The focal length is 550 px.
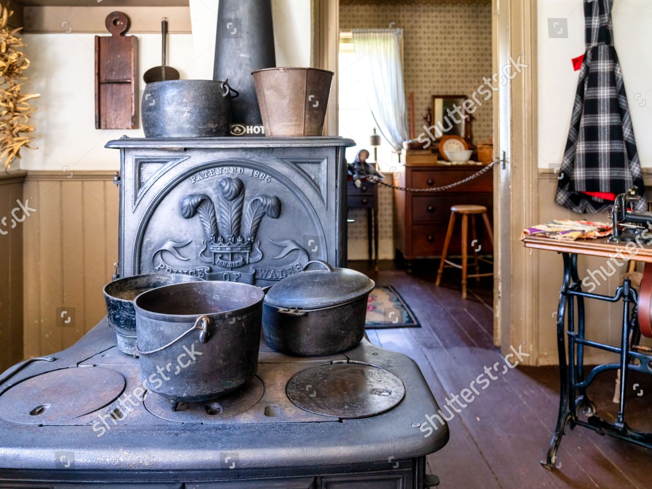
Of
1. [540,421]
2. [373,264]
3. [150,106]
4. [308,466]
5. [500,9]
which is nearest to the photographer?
[308,466]

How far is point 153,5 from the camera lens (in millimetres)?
2438

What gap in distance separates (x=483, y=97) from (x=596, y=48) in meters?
3.15

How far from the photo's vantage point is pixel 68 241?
260 centimetres

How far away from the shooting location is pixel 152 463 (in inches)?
40.3

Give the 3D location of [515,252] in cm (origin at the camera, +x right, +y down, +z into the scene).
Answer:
(93, 4, 275)

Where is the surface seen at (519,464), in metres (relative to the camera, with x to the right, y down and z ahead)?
(0.66, 0.76, 1.92)

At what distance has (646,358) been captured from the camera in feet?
6.00

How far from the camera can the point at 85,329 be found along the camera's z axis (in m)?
2.61

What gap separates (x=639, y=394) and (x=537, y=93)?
56.2 inches

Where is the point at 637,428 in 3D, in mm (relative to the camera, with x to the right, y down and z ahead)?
(1177, 697, 2129)

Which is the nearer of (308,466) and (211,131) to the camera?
(308,466)

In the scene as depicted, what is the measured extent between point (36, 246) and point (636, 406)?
2735 millimetres

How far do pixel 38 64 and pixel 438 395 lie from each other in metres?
2.30

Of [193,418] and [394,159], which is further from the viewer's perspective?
[394,159]

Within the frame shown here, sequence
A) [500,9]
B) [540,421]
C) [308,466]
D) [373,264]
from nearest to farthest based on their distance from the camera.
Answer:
1. [308,466]
2. [540,421]
3. [500,9]
4. [373,264]

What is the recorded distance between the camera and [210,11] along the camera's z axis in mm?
2124

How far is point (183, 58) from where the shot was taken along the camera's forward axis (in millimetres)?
2470

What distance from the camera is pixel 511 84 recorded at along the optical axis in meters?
2.67

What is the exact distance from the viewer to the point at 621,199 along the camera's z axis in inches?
71.1

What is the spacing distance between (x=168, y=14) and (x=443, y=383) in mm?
2079

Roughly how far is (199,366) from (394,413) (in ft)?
1.39

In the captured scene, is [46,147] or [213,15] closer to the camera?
[213,15]
